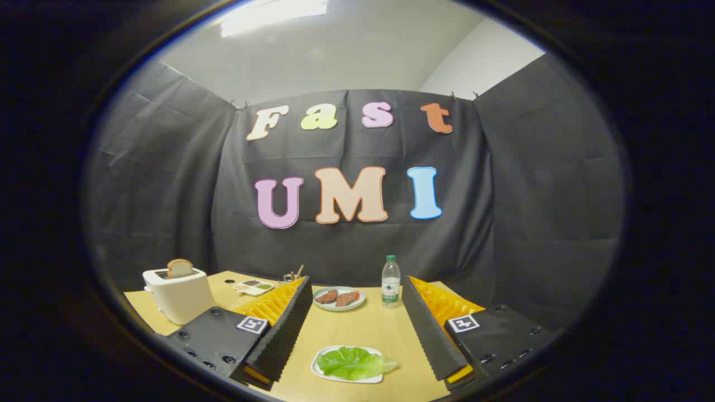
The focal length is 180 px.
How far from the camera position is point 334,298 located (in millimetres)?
627

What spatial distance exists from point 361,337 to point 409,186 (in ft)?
2.759

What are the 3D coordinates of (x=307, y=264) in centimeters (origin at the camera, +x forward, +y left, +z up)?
(92.1, 29.6, -35.4)

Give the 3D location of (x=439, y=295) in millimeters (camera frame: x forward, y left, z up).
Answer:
(107, -54, -70)

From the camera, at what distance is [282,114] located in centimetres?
107.2

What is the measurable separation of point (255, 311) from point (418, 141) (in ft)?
3.749

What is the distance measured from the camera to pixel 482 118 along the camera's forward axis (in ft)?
3.134

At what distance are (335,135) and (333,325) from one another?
1090 millimetres

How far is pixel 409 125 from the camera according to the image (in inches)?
40.17

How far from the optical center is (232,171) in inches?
39.11

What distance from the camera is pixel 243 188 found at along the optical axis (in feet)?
3.262

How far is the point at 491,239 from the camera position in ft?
2.861

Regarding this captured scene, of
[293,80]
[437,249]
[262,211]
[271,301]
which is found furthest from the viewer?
[293,80]

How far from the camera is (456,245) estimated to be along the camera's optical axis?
885 millimetres

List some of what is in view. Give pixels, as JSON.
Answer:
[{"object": "small white tray", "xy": [320, 373]}]

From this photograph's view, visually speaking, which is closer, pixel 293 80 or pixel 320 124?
pixel 320 124

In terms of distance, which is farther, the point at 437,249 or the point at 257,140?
the point at 257,140

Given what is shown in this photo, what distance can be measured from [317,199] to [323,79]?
6.465 ft
